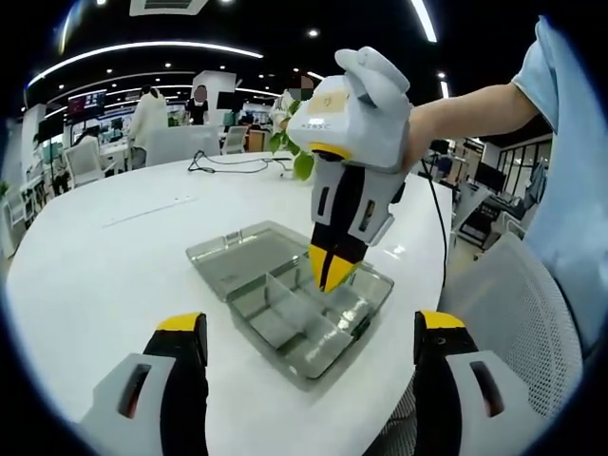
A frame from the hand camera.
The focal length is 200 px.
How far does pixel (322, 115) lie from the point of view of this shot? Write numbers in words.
Ten centimetres
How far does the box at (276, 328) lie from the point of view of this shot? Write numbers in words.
Twenty centimetres
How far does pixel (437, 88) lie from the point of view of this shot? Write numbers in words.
Three hundred three centimetres
